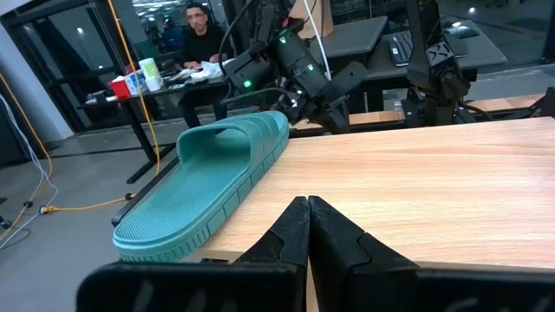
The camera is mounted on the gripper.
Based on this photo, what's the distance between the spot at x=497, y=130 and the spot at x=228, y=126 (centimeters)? 28.5cm
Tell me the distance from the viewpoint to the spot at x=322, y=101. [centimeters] 43.2cm
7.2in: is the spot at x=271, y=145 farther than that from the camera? Yes
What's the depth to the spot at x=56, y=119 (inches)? 155.0in
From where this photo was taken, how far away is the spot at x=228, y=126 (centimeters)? 29.5cm
